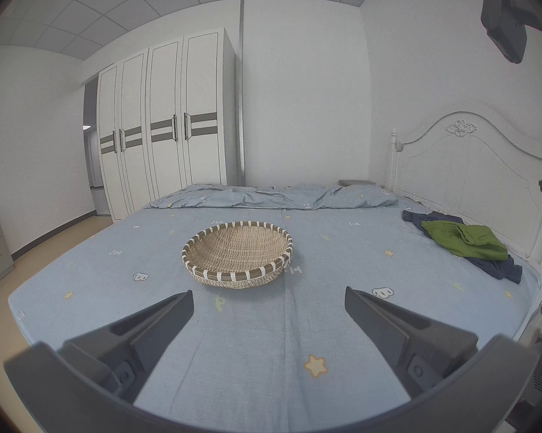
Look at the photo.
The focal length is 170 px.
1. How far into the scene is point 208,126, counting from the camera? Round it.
Point 208,126 sits about 1.2 m away.
